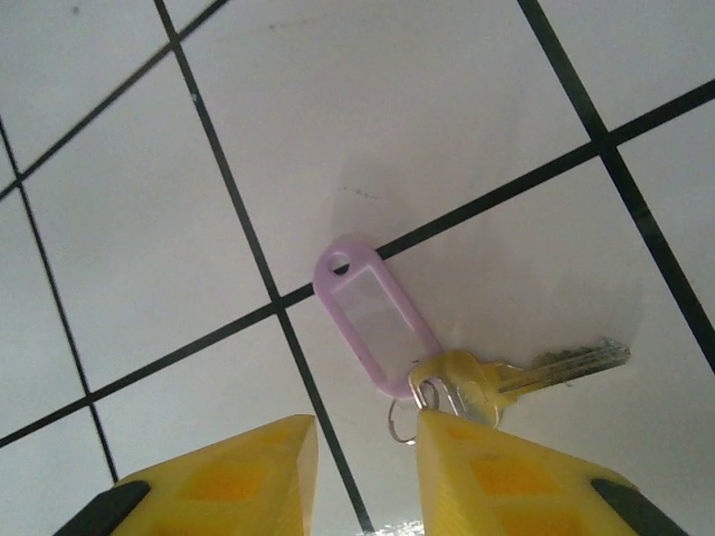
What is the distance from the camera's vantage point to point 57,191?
0.180 m

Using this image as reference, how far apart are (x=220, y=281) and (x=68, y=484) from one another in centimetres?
11.9

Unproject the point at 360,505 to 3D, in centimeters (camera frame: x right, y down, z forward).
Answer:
(0.1, 7.0, 13.1)

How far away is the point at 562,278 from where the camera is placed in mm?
108

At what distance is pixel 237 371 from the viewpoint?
0.147 m

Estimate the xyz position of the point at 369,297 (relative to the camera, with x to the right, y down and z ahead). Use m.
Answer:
(0.003, 0.007, 0.128)

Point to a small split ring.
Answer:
(404, 422)

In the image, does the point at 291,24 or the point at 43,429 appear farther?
the point at 43,429

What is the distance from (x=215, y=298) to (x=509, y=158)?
10.3cm

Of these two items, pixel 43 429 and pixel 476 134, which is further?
pixel 43 429

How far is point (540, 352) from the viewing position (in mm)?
111

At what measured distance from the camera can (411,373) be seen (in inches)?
4.85

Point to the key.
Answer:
(526, 374)

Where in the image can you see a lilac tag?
(375, 317)

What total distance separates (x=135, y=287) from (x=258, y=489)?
126 mm

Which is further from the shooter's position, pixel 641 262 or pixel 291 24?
pixel 291 24

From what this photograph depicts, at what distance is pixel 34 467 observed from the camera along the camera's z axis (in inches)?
7.58

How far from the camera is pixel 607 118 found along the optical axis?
103 millimetres

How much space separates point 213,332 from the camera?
151 mm

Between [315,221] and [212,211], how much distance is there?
0.040m
